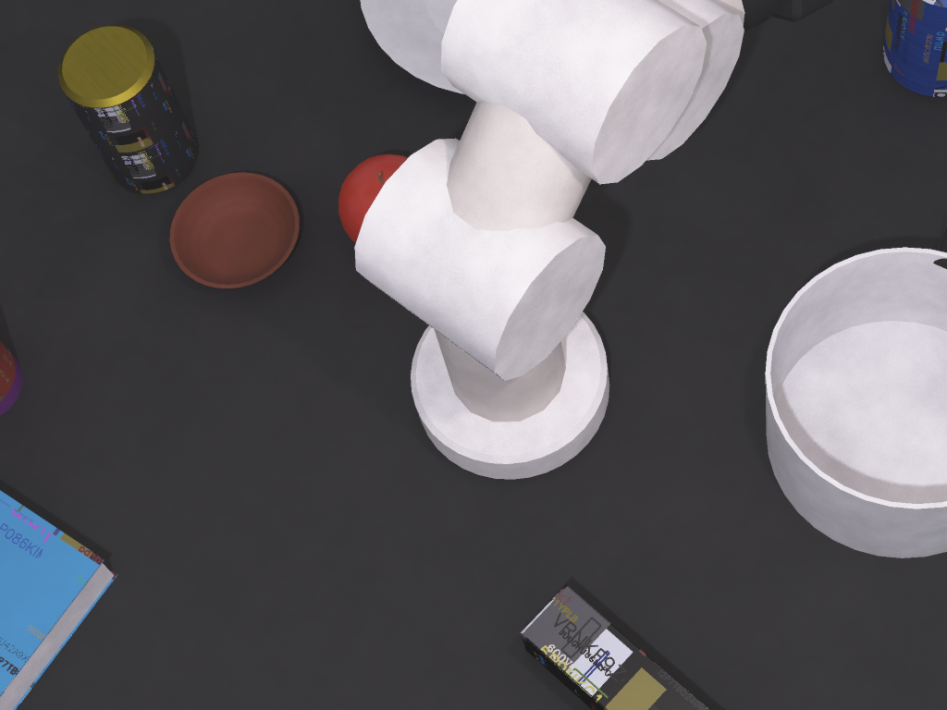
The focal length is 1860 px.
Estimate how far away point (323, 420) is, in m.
1.24
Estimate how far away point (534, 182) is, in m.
1.00
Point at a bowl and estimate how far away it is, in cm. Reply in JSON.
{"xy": [234, 230], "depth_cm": 130.5}
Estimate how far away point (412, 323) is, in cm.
126.2
